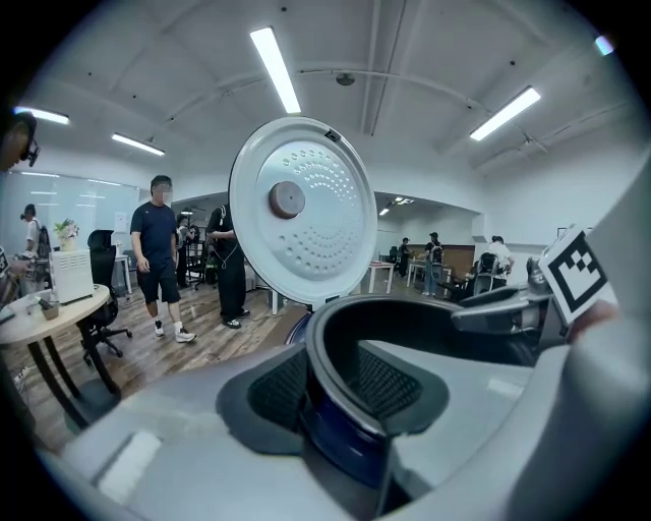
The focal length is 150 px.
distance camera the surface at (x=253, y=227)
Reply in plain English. Measured from the camera, the surface at (x=253, y=227) is 13.7 cm away.
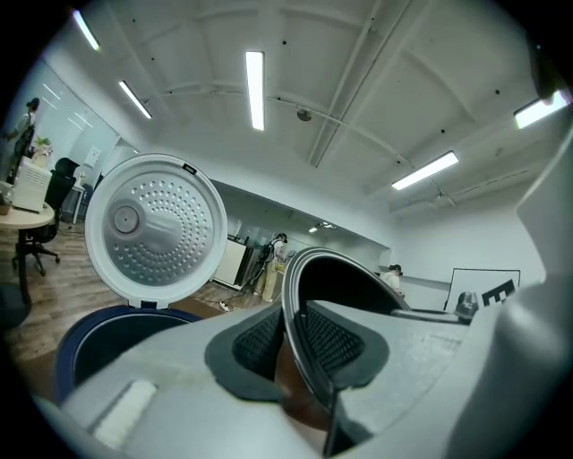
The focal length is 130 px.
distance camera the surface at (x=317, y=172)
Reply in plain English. Measured from the camera, the surface at (x=317, y=172) is 306.5 cm away.
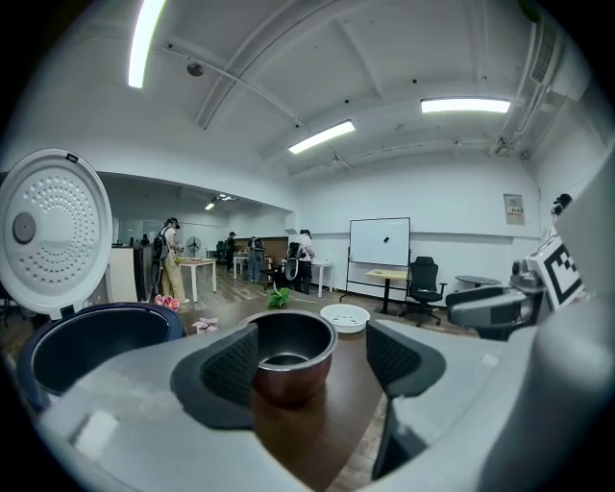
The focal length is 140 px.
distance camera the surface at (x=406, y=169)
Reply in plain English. Measured from the camera, the surface at (x=406, y=169) is 235.8 cm away.
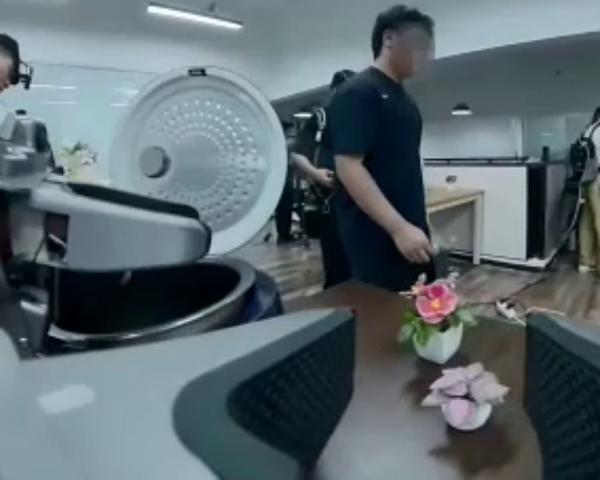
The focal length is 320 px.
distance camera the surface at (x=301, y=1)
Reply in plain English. Measured from the camera, the surface at (x=301, y=1) is 430.5 cm away.
